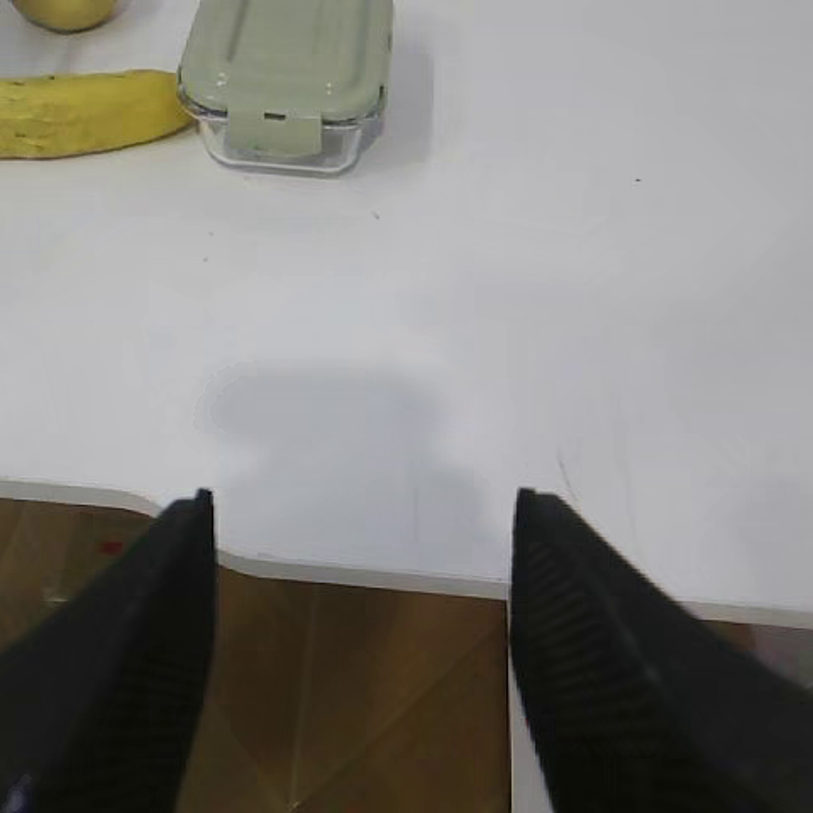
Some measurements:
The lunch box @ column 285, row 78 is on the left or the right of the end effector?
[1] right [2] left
[2] left

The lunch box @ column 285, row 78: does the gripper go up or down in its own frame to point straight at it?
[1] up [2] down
[1] up

